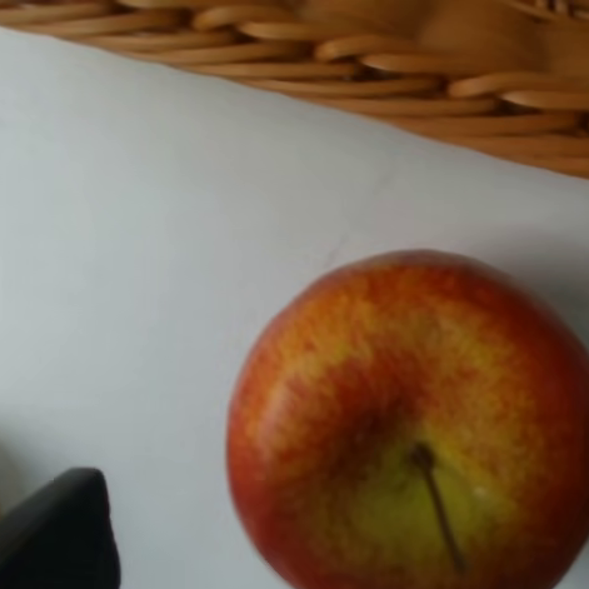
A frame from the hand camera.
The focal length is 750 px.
> In the image from the wrist camera, what shift lines the gripper up on the apple @ 418,425? In centimeters, please.
right by 0.4 centimetres and up by 0.2 centimetres
> Quick one: depth of the apple @ 418,425? In centimeters, please.
13.6 centimetres
